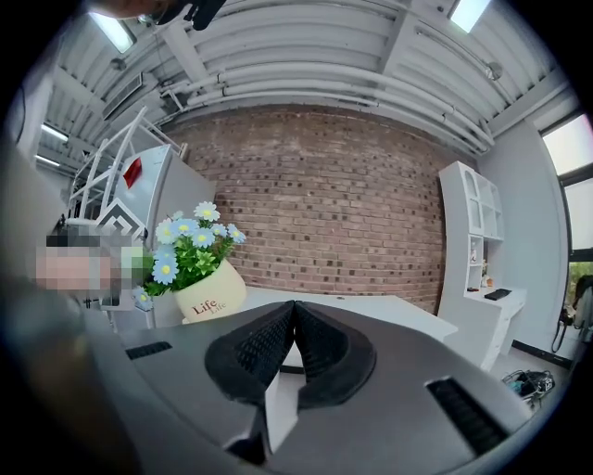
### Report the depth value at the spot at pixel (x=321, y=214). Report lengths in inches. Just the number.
41.2

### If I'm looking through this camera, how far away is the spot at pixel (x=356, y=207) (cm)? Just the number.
104.0

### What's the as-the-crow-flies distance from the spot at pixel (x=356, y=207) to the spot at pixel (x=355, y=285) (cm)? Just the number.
60.4

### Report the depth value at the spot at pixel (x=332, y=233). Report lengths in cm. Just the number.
103.4

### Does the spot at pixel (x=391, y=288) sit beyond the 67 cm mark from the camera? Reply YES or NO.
YES.

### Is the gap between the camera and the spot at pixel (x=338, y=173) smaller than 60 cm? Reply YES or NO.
NO.

